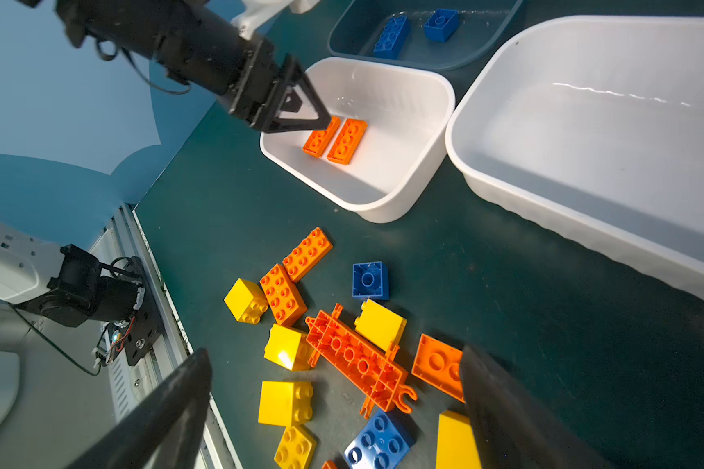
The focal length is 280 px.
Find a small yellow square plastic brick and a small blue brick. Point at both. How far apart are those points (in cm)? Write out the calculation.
Small yellow square plastic brick: at (246, 300), depth: about 33.3 cm
Small blue brick: at (440, 26), depth: about 37.5 cm
Offset across the image: about 41.9 cm
Depth offset = 37.5 - 33.3 = 4.2 cm
Total distance = sqrt(offset across the image^2 + depth offset^2) = sqrt(41.9^2 + 4.2^2) = 42.1 cm
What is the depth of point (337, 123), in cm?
41.1
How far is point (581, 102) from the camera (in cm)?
26.5
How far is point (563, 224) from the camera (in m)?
0.203
